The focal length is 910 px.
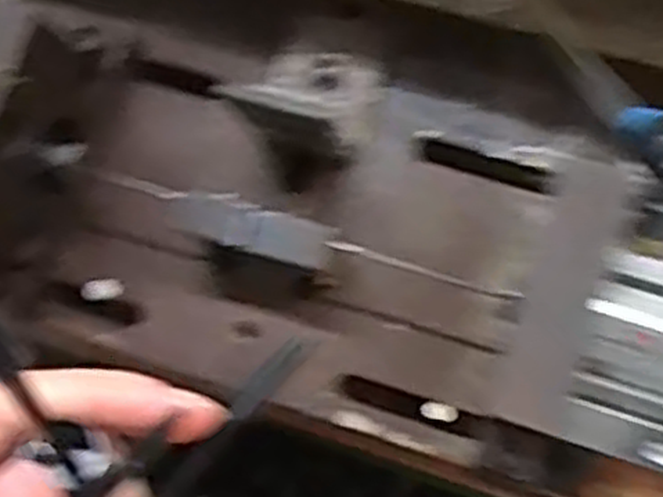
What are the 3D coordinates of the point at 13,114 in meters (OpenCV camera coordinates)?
(-0.090, -0.038, 0.269)

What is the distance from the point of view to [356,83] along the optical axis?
313mm

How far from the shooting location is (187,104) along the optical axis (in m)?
0.331

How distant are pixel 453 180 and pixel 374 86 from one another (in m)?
0.043

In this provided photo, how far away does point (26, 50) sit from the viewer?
265 millimetres

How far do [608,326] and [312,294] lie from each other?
0.360 ft

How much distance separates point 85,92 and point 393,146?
0.339ft

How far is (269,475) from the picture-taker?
17.53 inches

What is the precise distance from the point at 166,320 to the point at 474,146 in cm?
12.0

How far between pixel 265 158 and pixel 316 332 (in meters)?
0.065

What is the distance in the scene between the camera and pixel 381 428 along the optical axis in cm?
29.9

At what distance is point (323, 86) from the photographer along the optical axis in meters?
0.316

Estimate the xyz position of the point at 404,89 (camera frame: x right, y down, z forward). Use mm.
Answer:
(26, -55, 311)

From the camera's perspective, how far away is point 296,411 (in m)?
0.305

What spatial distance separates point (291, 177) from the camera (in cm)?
32.3

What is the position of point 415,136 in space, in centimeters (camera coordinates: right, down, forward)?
(2.9, -3.8, 31.1)

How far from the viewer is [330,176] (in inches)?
12.50

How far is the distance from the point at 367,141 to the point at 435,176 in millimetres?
27
